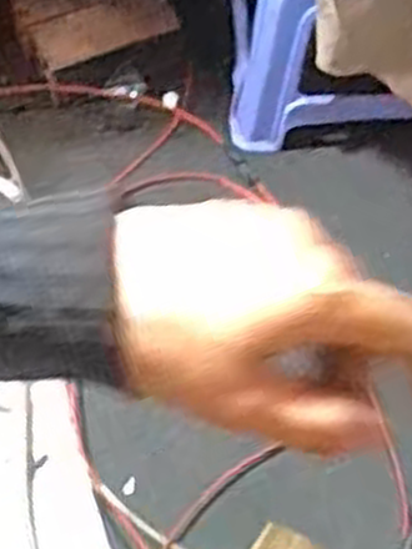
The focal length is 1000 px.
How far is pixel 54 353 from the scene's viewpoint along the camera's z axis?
305 millimetres

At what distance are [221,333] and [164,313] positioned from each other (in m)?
0.018

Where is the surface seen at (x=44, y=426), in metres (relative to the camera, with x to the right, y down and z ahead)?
(-0.149, 0.137, 0.948)

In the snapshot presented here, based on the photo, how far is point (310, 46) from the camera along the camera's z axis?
101.2 cm

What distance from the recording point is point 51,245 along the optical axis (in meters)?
0.295

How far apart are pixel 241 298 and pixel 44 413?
0.673 m

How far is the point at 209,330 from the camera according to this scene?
0.981 ft

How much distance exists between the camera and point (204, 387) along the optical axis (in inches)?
11.94

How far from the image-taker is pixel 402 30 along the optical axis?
997 millimetres

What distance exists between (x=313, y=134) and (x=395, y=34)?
0.524 feet

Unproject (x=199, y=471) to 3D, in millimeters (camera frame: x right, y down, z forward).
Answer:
(-6, 173, 931)

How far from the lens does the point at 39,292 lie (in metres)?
0.294

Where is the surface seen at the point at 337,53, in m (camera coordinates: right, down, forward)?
(0.136, -0.227, 1.011)

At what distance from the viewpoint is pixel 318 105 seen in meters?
1.074

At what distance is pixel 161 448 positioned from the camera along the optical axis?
0.945 m
